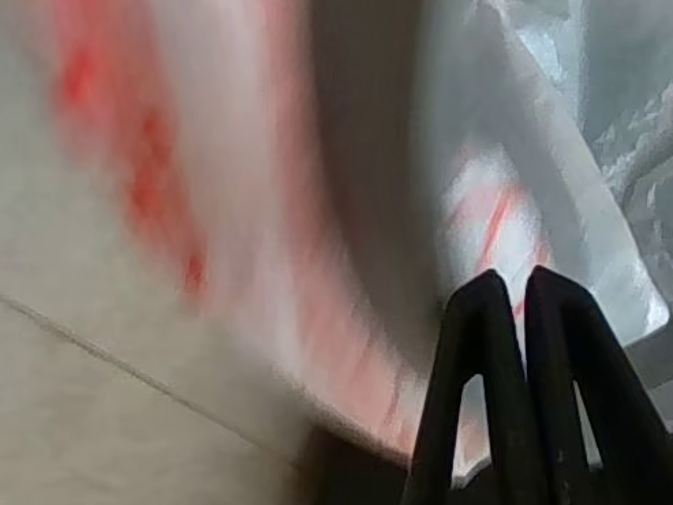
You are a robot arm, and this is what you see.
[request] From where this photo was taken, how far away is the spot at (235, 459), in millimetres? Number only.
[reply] 586
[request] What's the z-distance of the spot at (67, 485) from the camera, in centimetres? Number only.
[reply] 50.4
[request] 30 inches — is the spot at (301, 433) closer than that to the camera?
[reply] yep
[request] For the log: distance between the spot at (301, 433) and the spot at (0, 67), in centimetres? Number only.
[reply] 33.4
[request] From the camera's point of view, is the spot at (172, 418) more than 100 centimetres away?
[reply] nope
